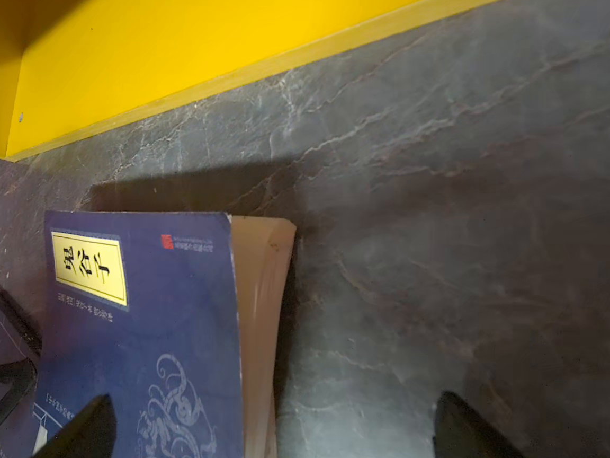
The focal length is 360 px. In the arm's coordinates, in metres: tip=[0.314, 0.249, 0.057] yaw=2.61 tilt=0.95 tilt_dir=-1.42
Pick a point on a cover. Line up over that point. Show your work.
Cover: at (143, 329)
Where the gripper would land: (348, 386)
Gap right in the image ≈ -0.088 m
Gap up in the image ≈ 0.016 m
Image right, in the arm's axes = (cos(yaw), sin(yaw)) = (cos(2.61), sin(2.61)) = (-0.862, 0.507)
Image up, in the arm's axes = (-sin(yaw), cos(yaw)) = (-0.507, -0.862)
Move = gap right * image right + gap up * image up = -0.088 * (-0.862, 0.507) + 0.016 * (-0.507, -0.862) = (0.068, -0.058) m
Goal = tip + move = (0.314, 0.249) + (0.068, -0.058) = (0.382, 0.191) m
Distance to move = sqrt(0.068^2 + (-0.058)^2) = 0.089 m
Lined up before the move (within 0.02 m)? 0.089 >= 0.02, so no
